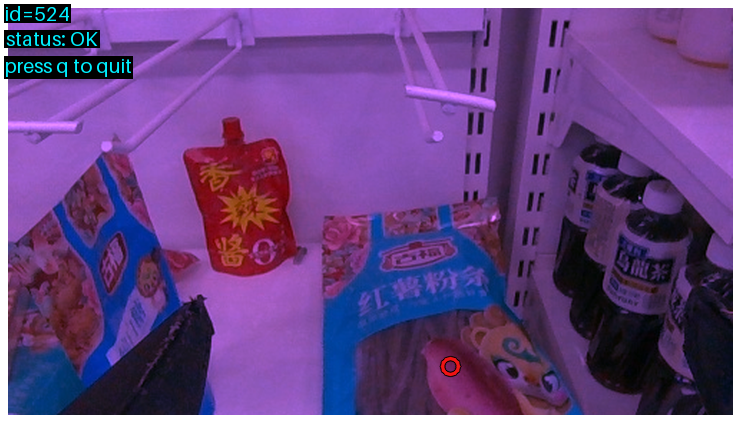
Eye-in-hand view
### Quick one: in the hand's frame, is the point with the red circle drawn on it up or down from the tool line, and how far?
Down: 27.0cm

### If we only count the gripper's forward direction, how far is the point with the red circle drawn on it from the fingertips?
Approximately 23.8cm

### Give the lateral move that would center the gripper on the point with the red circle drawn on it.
Right: 3.8cm

